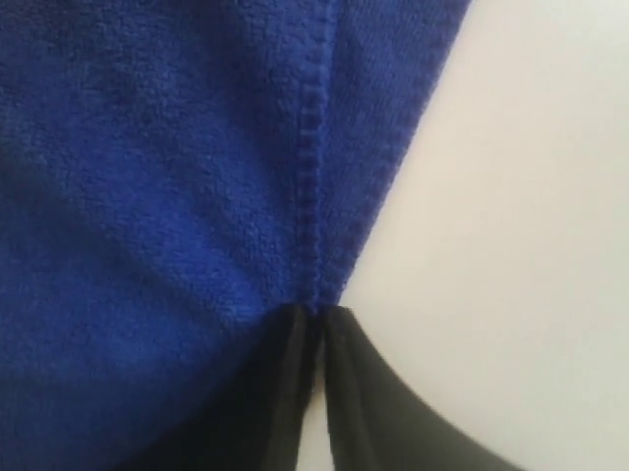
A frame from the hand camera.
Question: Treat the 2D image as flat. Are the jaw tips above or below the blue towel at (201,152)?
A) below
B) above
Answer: A) below

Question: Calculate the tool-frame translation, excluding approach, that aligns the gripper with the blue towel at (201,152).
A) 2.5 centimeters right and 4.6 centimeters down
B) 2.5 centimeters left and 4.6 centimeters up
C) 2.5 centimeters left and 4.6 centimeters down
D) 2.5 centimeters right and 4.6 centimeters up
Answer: B) 2.5 centimeters left and 4.6 centimeters up

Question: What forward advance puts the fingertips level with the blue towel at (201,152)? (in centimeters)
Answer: 1.0 centimeters.

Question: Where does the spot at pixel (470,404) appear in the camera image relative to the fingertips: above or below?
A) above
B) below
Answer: B) below

